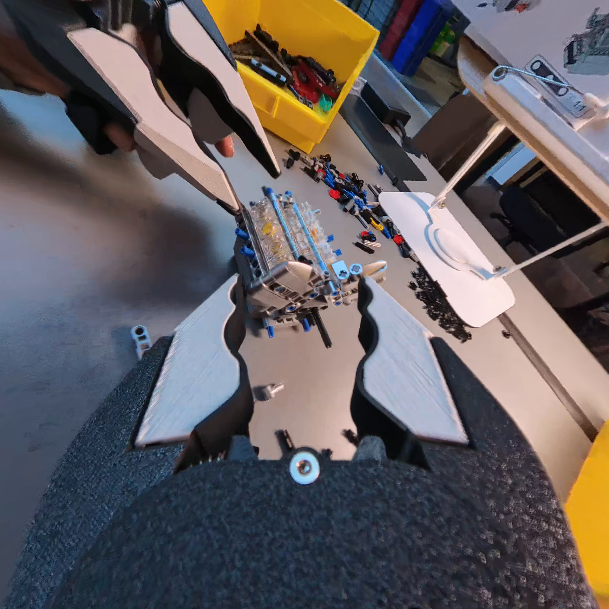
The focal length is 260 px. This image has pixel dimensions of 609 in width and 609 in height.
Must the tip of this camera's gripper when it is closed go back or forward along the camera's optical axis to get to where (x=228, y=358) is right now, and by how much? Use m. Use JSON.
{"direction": "back", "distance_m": 0.071}

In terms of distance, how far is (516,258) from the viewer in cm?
235.2

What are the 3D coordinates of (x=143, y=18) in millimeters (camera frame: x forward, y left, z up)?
(143, 90, 160)

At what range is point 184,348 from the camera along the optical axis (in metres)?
0.086

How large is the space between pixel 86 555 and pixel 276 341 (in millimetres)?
158

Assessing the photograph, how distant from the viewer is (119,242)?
18.6 cm

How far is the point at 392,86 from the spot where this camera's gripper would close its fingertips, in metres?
4.648

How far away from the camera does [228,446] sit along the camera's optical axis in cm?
7.0

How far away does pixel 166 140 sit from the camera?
0.138 metres

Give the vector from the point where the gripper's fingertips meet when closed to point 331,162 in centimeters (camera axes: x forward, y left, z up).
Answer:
(21.4, -3.9, 18.9)

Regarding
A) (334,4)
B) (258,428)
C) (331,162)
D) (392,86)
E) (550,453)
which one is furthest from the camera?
(392,86)

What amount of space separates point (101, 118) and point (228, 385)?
6.85 inches

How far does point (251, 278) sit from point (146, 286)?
0.254ft

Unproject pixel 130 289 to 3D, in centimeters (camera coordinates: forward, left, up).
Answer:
(17.3, 11.8, 1.0)

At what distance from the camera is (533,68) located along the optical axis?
224 mm

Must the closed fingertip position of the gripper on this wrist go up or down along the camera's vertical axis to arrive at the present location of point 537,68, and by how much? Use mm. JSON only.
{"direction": "up", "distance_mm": 191}

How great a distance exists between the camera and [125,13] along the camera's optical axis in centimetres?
13.7

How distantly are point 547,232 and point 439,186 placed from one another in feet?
5.408

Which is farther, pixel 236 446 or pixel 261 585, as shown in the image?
pixel 236 446

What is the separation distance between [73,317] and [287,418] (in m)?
0.146

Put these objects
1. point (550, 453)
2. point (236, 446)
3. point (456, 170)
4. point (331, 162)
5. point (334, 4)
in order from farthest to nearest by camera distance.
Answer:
1. point (456, 170)
2. point (334, 4)
3. point (331, 162)
4. point (550, 453)
5. point (236, 446)

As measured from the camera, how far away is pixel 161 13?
0.147m

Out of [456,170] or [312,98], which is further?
[456,170]

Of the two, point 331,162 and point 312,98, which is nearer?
point 331,162

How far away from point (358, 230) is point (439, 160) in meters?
2.609

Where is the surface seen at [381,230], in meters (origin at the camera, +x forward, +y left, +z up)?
(0.329, -0.099, 0.095)

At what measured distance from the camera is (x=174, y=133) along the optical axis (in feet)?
0.458
